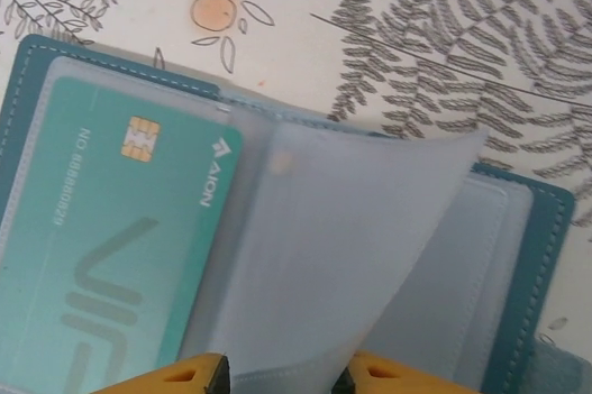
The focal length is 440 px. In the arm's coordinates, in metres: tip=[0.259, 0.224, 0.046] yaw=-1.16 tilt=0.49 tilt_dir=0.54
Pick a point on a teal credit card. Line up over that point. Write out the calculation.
Teal credit card: pixel (121, 185)
Where the gripper would land: (287, 342)
Offset right in the image ≈ -0.044 m
Offset up in the image ≈ 0.043 m
Image right, in the arm's axes = (cos(yaw), sin(yaw)) = (cos(-1.16), sin(-1.16)) = (0.399, -0.917)
Image up, in the arm's axes = (-sin(yaw), cos(yaw)) = (0.917, 0.399)
Move = offset right * image right + offset up * image up = -0.044 * (0.399, -0.917) + 0.043 * (0.917, 0.399) = (0.022, 0.058) m
Target = tip + move = (0.259, 0.224) + (0.022, 0.058) = (0.281, 0.282) m
Length of the move = sqrt(0.022^2 + 0.058^2) = 0.062 m
Lined up already (within 0.02 m)? 0.062 >= 0.02, so no
